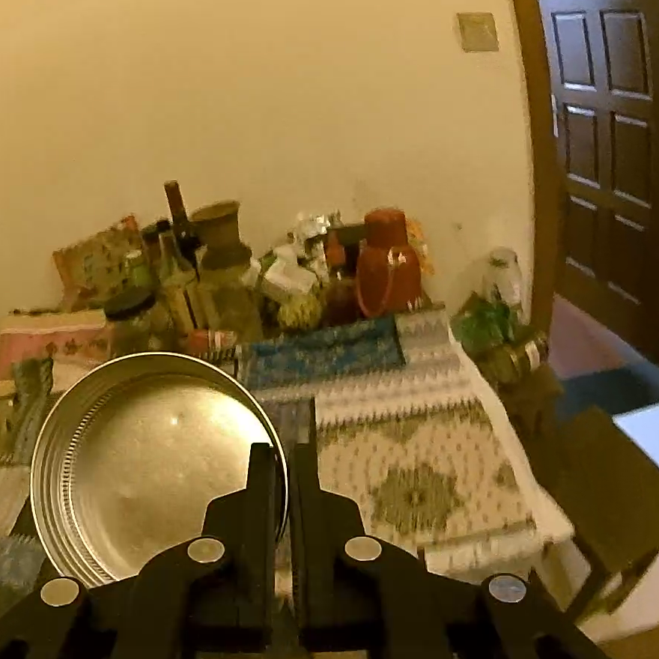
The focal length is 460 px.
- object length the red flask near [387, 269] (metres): 0.16
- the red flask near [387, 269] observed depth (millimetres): 646
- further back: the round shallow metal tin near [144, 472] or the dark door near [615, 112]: dark door
